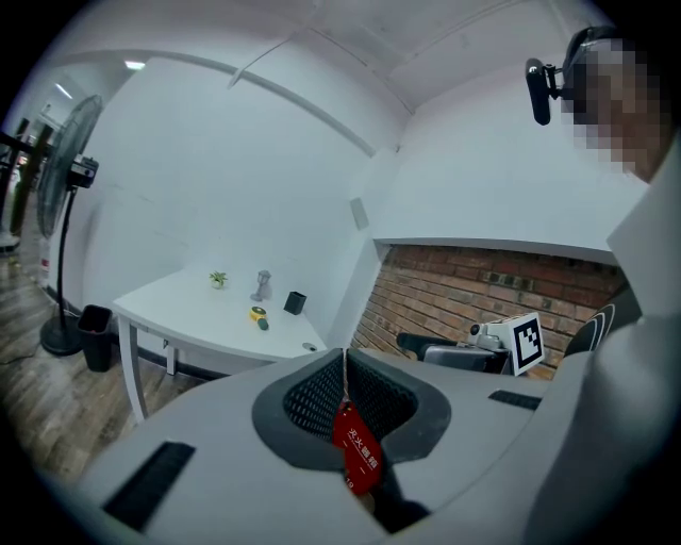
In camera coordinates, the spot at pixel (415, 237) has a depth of 797 mm.
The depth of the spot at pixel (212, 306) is 562 mm.
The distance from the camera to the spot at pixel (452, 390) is 48 mm.
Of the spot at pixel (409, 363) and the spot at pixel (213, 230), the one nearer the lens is the spot at pixel (409, 363).
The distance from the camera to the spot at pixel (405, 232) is 864 mm.
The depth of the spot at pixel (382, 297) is 1047 mm.
